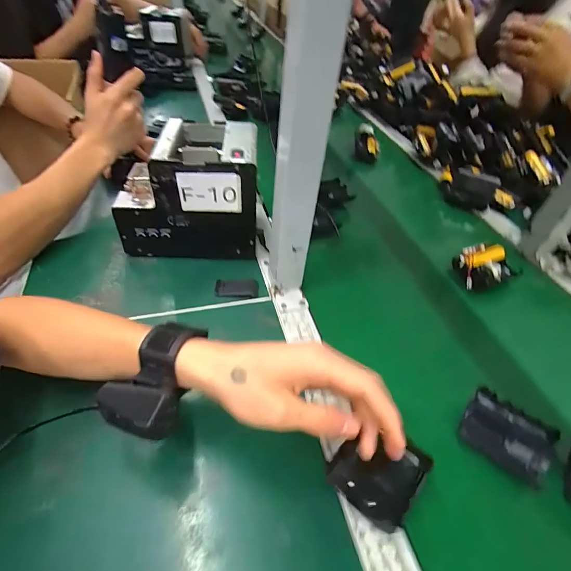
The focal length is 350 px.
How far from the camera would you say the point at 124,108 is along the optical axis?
0.518m

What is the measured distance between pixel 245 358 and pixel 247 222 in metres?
0.250

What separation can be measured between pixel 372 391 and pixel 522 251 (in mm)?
504

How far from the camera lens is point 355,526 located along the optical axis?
290 millimetres

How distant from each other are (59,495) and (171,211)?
31.1 cm

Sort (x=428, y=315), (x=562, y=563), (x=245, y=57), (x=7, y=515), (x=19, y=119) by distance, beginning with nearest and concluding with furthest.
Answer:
(x=7, y=515) < (x=562, y=563) < (x=428, y=315) < (x=19, y=119) < (x=245, y=57)

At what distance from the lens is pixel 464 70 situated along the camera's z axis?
43.44 inches

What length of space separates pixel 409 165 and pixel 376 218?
0.393 meters

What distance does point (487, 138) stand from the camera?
2.393 ft

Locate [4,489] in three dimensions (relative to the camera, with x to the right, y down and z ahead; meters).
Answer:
(-0.218, 0.158, 0.273)

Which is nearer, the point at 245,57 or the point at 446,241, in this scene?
the point at 446,241

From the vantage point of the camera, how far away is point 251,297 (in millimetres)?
457

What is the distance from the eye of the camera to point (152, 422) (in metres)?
0.240

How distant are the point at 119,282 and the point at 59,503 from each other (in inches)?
10.01

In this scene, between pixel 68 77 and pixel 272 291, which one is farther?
pixel 68 77

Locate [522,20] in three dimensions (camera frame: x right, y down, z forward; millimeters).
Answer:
(484, -543, 720)

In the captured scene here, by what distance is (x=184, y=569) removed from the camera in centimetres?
26.3

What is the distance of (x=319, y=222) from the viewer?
56.8 centimetres

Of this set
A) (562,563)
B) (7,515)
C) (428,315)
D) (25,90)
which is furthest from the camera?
(25,90)

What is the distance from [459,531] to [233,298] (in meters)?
0.390

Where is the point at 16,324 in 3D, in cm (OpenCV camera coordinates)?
(-23.8, 3.5, 31.1)

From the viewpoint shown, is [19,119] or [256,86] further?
[256,86]

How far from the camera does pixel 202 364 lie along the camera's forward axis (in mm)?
264
